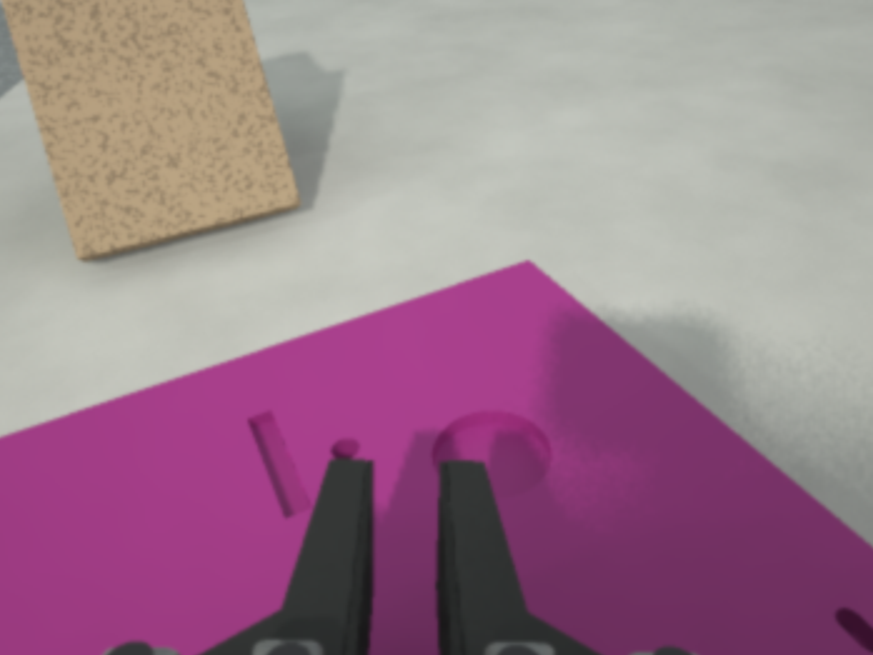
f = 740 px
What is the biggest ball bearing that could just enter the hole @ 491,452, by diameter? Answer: About 1.0 inches.
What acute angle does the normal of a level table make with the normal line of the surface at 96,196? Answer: About 57°.
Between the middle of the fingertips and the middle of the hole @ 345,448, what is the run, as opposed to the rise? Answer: About 1.7 inches.
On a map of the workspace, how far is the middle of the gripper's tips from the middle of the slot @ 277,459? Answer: About 1.9 inches.
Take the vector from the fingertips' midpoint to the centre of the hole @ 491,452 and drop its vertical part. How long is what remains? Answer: About 1.5 inches.
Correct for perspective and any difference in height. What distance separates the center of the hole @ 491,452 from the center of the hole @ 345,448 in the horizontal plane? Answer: About 1.3 inches.
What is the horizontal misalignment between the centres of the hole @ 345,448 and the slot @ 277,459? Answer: About 0.6 inches.
